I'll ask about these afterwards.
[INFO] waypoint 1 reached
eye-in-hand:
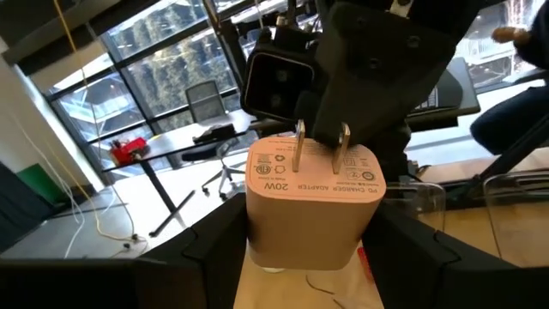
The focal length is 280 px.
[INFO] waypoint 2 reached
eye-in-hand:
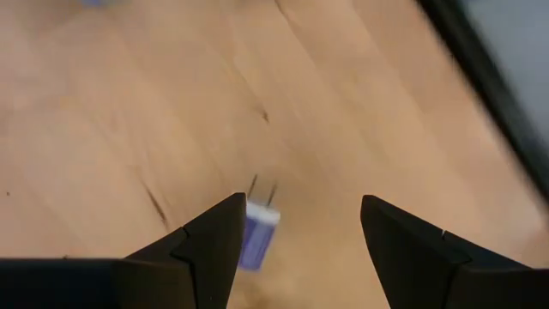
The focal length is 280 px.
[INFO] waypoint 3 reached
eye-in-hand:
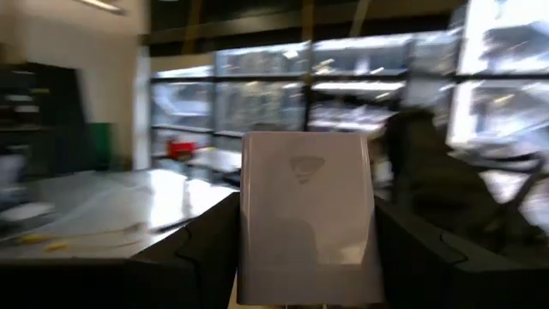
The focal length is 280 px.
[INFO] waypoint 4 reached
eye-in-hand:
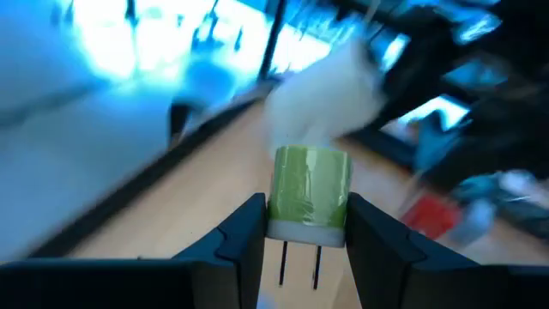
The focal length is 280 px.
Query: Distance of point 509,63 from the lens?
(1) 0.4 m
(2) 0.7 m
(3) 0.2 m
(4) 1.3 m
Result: (3) 0.2 m
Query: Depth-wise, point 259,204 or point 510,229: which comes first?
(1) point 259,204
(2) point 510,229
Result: (1) point 259,204
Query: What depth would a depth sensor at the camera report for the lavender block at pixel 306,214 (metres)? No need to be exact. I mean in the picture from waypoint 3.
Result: 0.1 m.
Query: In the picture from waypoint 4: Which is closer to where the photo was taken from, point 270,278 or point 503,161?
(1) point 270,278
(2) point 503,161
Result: (2) point 503,161
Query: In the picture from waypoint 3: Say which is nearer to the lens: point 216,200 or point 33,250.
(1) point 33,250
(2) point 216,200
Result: (1) point 33,250
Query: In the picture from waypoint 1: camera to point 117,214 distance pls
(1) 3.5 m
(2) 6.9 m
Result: (1) 3.5 m
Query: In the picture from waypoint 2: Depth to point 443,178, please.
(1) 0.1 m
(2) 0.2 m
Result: (2) 0.2 m
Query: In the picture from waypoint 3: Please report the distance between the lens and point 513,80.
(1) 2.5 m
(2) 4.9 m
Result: (1) 2.5 m
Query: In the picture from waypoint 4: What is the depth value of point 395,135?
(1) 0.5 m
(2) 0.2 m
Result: (1) 0.5 m
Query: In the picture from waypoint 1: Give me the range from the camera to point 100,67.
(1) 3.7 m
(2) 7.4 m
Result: (1) 3.7 m
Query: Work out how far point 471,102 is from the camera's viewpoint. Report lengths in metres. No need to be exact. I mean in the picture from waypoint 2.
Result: 0.2 m.
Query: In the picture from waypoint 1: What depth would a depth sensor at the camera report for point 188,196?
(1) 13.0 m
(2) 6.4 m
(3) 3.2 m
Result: (3) 3.2 m
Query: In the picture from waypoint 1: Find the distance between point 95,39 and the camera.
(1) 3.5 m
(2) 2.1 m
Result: (1) 3.5 m
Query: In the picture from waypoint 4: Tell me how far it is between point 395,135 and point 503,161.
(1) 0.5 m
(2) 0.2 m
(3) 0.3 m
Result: (3) 0.3 m
